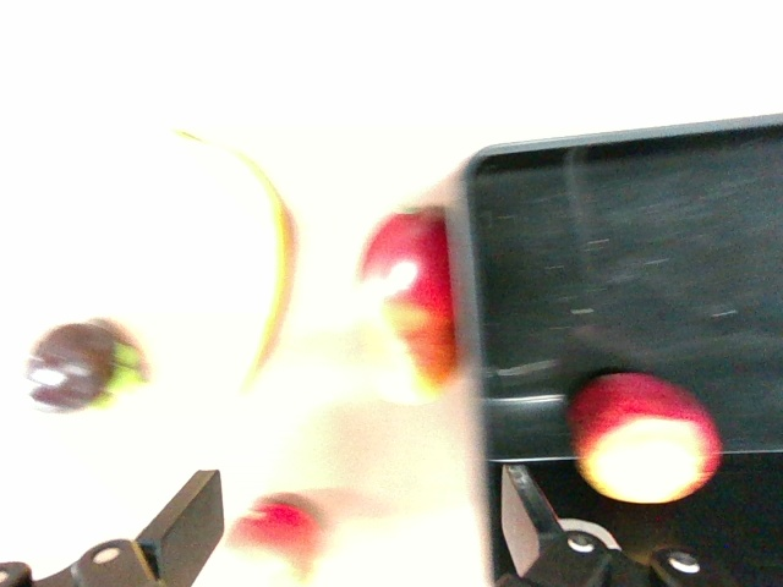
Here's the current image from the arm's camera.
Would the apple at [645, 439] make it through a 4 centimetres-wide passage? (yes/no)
No.
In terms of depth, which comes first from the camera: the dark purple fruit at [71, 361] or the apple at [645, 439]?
apple
